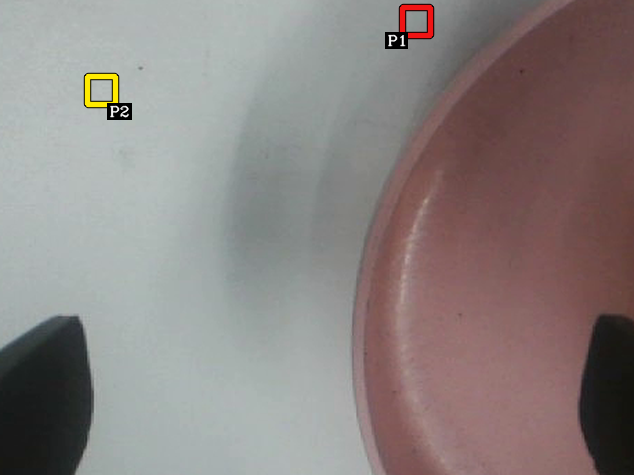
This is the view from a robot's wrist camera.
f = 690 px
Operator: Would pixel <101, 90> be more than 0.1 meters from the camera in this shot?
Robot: Yes.
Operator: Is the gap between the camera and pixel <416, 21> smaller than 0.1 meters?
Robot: No.
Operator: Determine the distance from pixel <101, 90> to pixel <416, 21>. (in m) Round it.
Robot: 0.09
